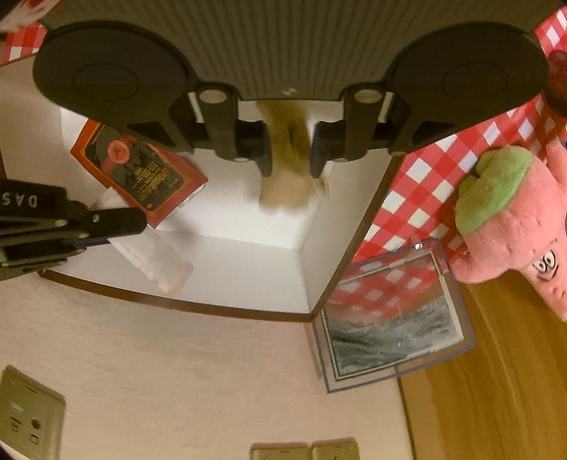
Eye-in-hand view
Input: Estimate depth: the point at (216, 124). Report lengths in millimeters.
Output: 74
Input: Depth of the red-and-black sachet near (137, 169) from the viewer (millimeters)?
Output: 261
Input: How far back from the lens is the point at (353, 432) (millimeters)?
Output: 311
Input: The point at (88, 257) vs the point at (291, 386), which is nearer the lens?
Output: point at (88, 257)
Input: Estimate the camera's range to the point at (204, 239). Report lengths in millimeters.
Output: 333
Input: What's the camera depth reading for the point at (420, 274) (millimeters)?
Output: 349
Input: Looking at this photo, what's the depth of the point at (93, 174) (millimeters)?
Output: 255
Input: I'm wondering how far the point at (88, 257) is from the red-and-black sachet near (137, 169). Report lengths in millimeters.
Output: 125
